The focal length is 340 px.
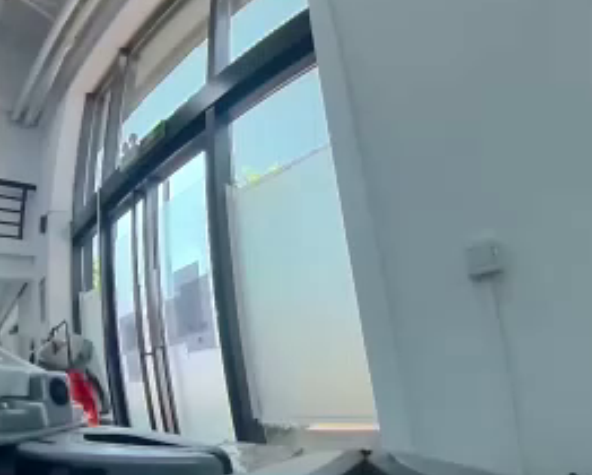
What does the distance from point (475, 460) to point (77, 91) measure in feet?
17.673

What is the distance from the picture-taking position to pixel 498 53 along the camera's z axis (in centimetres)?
83.4

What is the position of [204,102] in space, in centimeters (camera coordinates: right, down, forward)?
(-58.7, -84.6, 216.0)

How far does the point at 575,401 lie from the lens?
55.4 cm

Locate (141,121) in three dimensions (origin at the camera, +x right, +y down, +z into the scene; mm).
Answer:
(-1410, -1060, 3065)

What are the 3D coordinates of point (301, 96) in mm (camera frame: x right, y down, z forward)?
(13, -742, 1783)

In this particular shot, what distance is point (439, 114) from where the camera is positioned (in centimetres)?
91.7

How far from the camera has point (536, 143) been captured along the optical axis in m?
0.730

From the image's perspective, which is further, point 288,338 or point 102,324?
point 102,324

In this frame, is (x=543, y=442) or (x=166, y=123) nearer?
(x=543, y=442)

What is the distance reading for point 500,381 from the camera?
67.9 centimetres

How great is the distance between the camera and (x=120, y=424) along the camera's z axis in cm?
256.6

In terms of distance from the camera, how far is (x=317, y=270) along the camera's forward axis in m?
1.505

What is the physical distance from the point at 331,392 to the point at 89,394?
2.132 meters

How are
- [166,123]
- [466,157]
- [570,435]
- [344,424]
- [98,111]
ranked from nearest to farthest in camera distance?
[570,435] → [466,157] → [344,424] → [166,123] → [98,111]

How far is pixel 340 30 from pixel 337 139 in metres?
0.483

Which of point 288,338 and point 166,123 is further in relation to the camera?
point 166,123

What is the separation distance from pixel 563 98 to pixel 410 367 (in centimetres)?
83.8

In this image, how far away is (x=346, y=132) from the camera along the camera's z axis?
1097 mm

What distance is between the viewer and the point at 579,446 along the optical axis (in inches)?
20.43

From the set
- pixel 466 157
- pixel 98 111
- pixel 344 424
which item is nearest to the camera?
pixel 466 157

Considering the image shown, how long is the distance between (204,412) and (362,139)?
1.763 metres

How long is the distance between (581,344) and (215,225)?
177.1 cm
